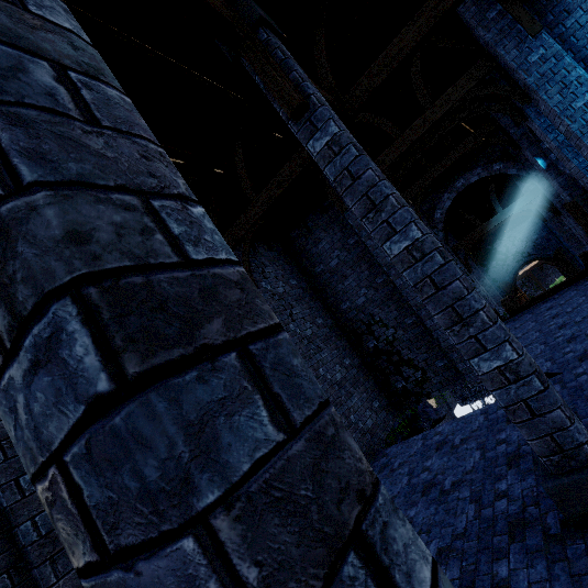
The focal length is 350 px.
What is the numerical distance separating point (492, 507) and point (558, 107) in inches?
344

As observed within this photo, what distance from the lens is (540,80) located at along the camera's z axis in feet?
28.1

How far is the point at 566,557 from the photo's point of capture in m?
3.34

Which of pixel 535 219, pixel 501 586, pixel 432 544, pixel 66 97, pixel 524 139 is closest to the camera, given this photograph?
pixel 66 97

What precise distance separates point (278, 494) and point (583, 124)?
10.9 meters

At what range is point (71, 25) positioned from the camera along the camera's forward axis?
40.9 inches

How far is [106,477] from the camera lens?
20.5 inches

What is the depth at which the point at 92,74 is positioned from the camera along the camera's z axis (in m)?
0.95

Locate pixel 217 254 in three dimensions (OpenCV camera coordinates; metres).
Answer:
(-0.19, -0.09, 0.84)

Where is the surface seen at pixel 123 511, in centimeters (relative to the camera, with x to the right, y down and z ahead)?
(-26, 33, 51)

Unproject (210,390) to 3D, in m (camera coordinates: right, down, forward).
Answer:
(-0.14, 0.16, 0.58)

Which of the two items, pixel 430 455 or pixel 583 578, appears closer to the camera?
pixel 583 578

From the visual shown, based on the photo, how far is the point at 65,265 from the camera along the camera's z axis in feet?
1.86

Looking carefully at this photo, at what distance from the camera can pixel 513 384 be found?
12.3 feet

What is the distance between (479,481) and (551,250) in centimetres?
2381

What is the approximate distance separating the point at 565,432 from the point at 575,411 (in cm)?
264

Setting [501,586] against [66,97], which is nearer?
[66,97]

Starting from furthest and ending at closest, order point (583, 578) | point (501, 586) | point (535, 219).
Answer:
point (535, 219) > point (501, 586) > point (583, 578)

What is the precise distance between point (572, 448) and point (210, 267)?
4.41 meters

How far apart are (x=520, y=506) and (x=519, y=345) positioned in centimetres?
217

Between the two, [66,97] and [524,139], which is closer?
[66,97]

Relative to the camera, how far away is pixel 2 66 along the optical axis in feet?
2.36

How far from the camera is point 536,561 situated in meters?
3.49
